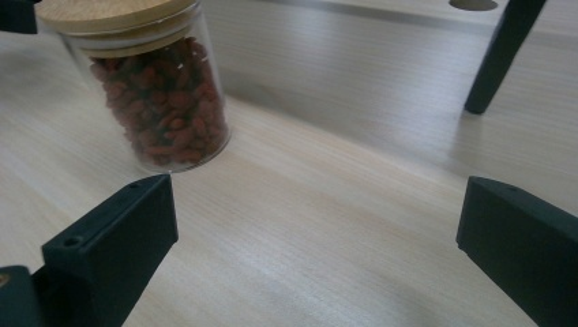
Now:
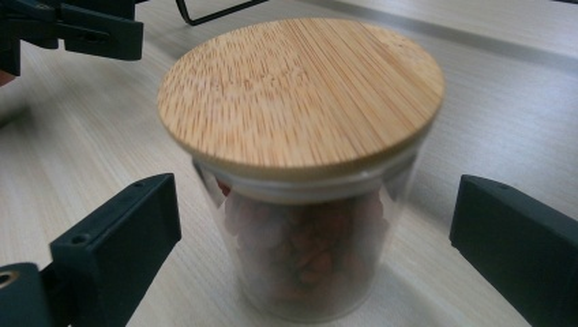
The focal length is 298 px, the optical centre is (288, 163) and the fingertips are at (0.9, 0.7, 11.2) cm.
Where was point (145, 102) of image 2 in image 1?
[50, 76]
